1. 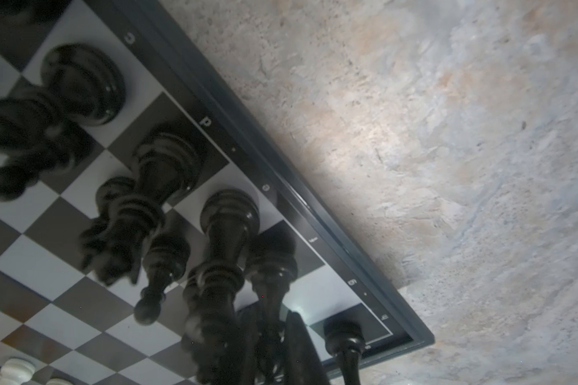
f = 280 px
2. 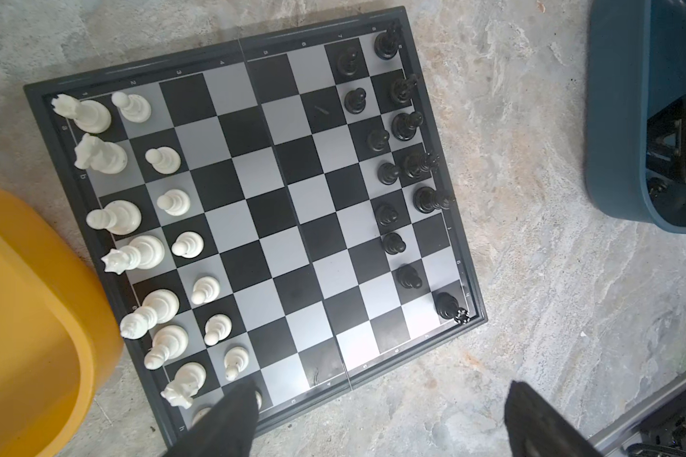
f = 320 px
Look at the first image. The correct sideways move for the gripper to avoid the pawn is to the right.
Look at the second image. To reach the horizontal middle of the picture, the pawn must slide right.
